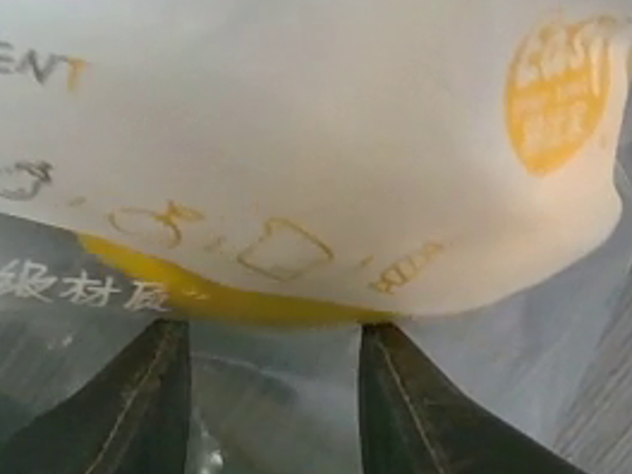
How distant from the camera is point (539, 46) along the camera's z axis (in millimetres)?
110

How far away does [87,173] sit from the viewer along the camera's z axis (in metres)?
0.10

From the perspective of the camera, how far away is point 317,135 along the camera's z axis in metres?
0.10

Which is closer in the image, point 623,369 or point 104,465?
point 104,465

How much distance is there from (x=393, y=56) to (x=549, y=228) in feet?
0.13

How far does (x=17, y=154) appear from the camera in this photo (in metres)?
0.10

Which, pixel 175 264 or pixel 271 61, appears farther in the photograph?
pixel 175 264

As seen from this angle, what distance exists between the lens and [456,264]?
12.5cm

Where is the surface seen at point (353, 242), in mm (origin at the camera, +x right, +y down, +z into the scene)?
(5, 1, 117)

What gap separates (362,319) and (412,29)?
0.05m

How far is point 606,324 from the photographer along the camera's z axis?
0.653ft

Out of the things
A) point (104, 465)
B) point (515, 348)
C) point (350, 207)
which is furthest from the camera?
point (515, 348)

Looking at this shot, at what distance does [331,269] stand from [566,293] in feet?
0.29

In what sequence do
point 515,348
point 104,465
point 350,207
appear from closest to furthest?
point 104,465 → point 350,207 → point 515,348

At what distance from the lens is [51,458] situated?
0.09 m

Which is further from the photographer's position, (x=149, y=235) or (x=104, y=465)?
(x=149, y=235)

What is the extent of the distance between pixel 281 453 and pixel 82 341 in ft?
0.15

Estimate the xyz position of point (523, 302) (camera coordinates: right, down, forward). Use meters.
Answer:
(0.042, 0.013, 0.194)

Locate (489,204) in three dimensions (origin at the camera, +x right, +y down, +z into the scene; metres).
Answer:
(0.021, -0.004, 0.117)

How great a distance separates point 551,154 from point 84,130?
5.8 cm

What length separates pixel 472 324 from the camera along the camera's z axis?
0.19 m

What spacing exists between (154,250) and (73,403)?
0.073ft

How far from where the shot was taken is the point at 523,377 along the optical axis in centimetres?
19.9
